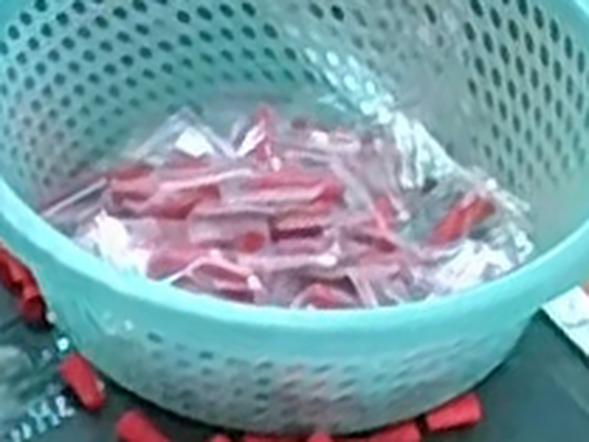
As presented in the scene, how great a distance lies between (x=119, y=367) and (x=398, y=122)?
0.675ft

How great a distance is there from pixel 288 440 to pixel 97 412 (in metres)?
0.077

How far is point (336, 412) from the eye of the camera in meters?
0.614

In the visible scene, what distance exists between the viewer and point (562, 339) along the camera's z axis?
68.7cm

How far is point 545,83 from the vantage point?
712mm

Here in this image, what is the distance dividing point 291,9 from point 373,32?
3.9 centimetres

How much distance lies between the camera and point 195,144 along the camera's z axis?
0.696 metres

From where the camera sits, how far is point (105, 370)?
641 mm

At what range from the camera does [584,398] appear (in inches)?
26.22

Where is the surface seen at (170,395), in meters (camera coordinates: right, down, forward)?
(-0.048, 0.067, 0.619)

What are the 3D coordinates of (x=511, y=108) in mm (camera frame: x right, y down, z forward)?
(96, -50, 728)

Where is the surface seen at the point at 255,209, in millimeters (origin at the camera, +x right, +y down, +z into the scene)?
(-16, -4, 658)

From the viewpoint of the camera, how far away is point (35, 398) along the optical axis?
25.11 inches

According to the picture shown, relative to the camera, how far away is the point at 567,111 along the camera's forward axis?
703 mm

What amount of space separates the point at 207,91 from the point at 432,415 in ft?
0.683

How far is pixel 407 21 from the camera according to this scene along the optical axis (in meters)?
0.749
